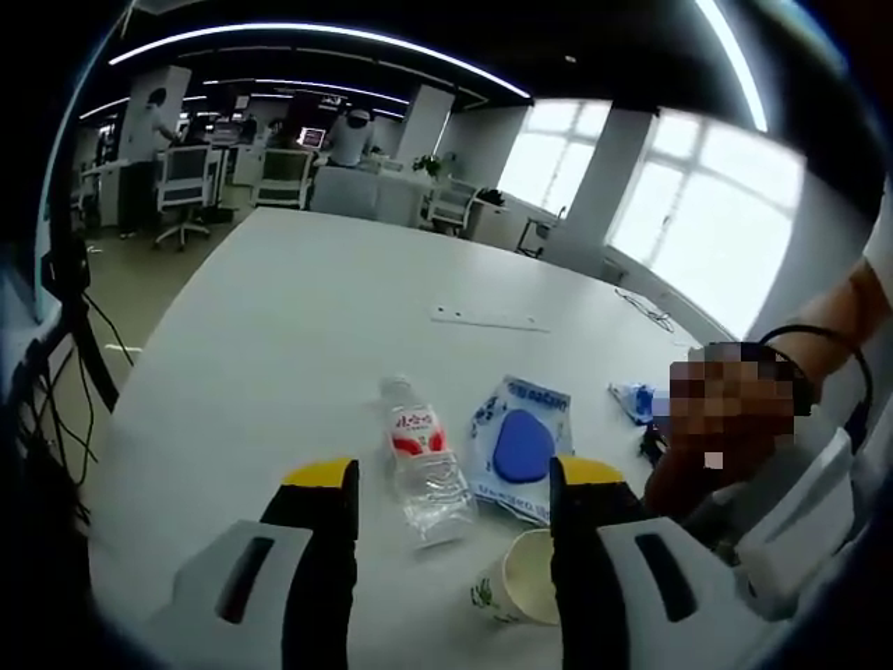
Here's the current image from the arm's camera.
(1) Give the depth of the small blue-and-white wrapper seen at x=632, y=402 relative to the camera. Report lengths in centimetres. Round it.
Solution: 47 cm
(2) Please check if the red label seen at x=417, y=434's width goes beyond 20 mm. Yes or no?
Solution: Yes
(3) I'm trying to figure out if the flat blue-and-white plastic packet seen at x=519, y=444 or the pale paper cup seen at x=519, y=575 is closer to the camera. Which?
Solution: The pale paper cup
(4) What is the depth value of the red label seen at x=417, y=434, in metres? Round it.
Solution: 0.23 m
